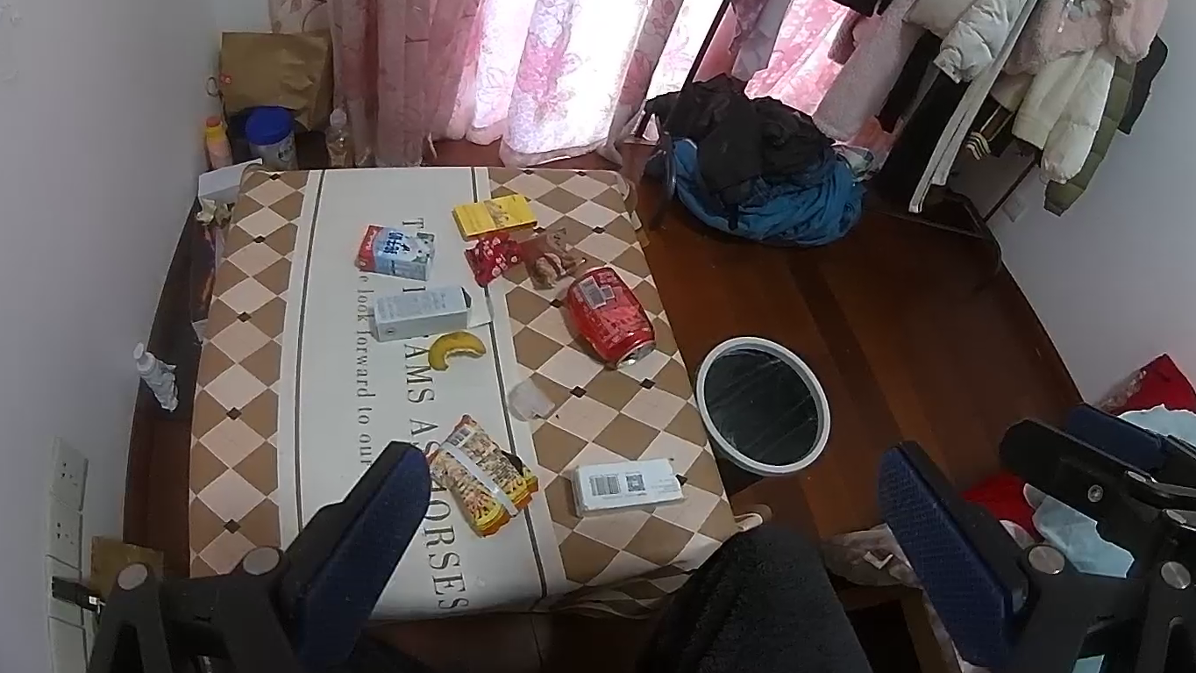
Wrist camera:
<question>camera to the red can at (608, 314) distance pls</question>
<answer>The range from the camera to the red can at (608, 314) is 58.5 centimeters.</answer>
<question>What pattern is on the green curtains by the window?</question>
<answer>The curtains are pink rather than green, and they have a floral-looking pattern.</answer>
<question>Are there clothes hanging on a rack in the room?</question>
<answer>Yes, there are.</answer>
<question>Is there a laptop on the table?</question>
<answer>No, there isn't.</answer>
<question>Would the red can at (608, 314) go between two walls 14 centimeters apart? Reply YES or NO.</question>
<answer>YES</answer>
